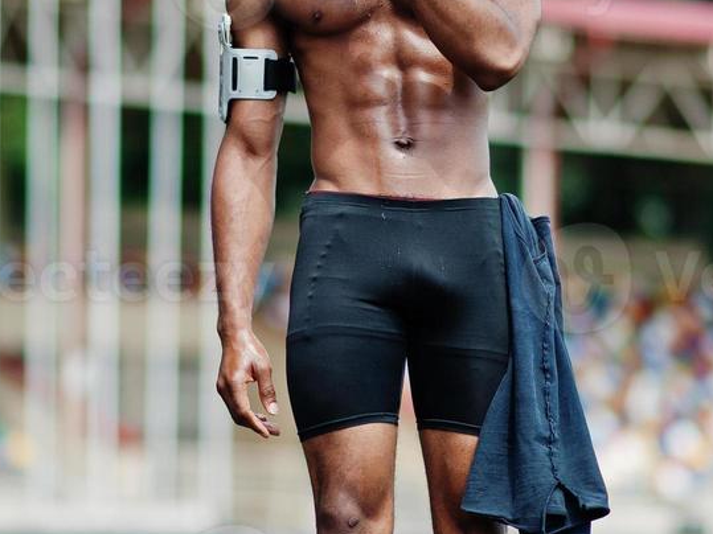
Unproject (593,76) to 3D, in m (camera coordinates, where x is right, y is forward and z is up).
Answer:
(4.39, 41.61, 3.54)

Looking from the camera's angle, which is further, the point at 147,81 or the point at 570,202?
the point at 570,202

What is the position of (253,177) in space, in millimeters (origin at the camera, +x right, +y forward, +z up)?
(-225, 4866, 194)

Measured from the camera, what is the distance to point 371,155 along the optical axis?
191 inches

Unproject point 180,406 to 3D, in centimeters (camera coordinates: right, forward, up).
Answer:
(-357, 4517, -283)

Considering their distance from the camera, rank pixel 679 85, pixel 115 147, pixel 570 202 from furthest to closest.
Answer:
1. pixel 570 202
2. pixel 679 85
3. pixel 115 147

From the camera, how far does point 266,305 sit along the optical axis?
4397 centimetres

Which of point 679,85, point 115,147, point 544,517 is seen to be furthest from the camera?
point 679,85

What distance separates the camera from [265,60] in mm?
4880

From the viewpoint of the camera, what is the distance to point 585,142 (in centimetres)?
4215

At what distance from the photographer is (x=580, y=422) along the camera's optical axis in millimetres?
4772

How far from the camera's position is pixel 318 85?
193 inches

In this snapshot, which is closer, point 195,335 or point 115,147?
point 115,147

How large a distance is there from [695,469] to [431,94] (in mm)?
38306

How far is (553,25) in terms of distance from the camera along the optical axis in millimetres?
39458

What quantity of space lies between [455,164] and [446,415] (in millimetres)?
546

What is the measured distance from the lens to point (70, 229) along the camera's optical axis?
3826cm

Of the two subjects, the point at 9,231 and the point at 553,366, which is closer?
the point at 553,366

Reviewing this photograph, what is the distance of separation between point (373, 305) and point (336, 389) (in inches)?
7.8

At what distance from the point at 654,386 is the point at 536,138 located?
6.10 metres

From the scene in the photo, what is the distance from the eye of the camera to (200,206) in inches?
1999

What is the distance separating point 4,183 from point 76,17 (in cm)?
1212

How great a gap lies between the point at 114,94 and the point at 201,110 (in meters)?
8.20
